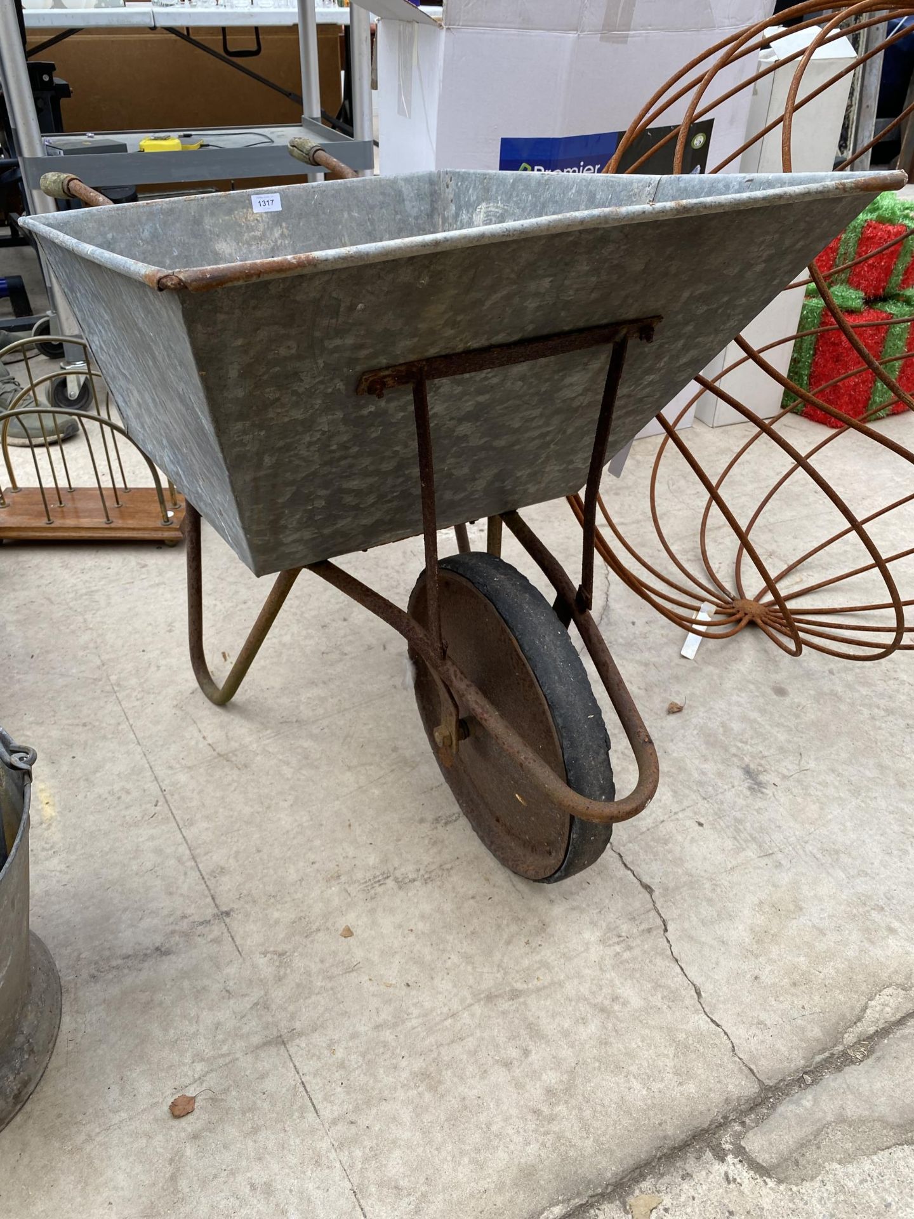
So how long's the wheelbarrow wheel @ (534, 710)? Best guess, 0.37 m.
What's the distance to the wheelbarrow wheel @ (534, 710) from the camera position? It's 1.29 m away.
